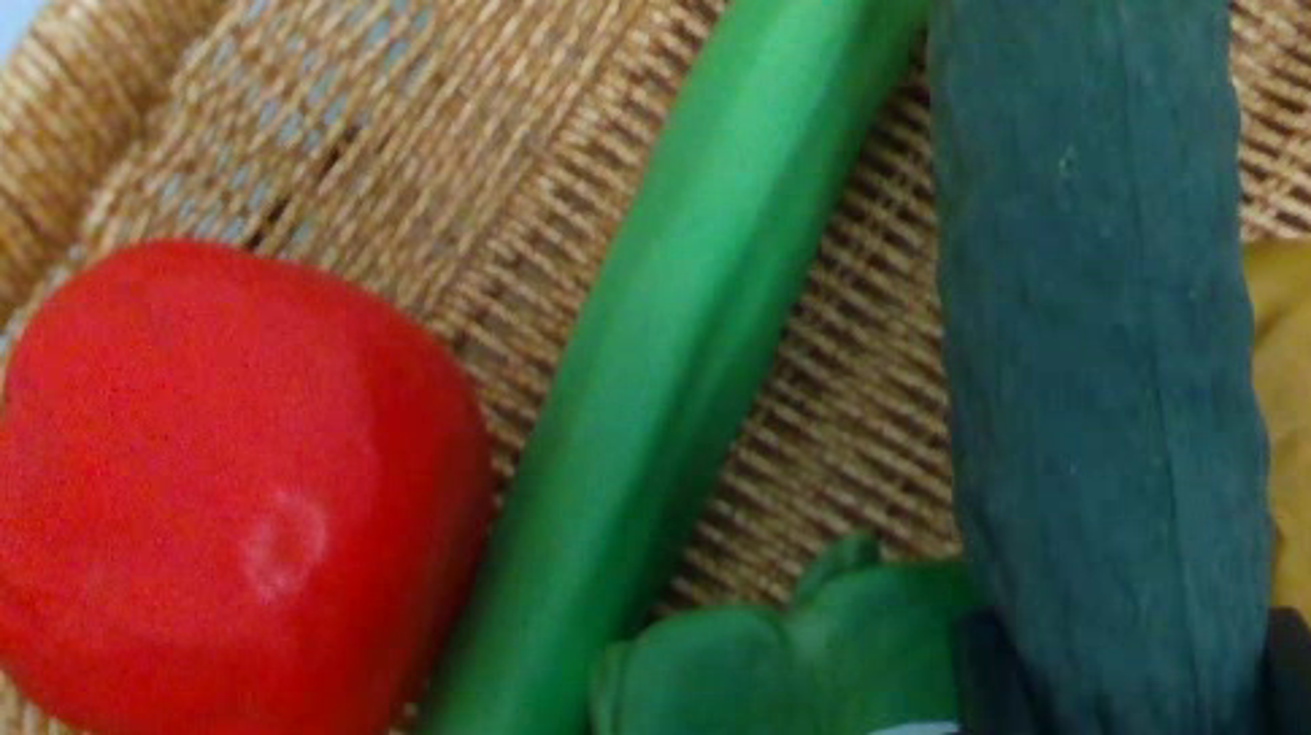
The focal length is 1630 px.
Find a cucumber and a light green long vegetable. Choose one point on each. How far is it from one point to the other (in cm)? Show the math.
Cucumber: at (1096, 385), depth ~ 17.5 cm
Light green long vegetable: at (660, 503), depth ~ 26.8 cm
Difference across the image ~ 6.0 cm
Depth difference = 26.8 - 17.5 = 9.3 cm
Total distance = sqrt(difference across the image**2 + depth difference**2) = sqrt(6.0**2 + 9.3**2) = 11.1 cm
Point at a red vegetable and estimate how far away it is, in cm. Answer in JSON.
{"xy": [233, 503], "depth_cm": 22.5}
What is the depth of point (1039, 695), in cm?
17.7
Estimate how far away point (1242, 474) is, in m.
0.179
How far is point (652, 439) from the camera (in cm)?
26.6
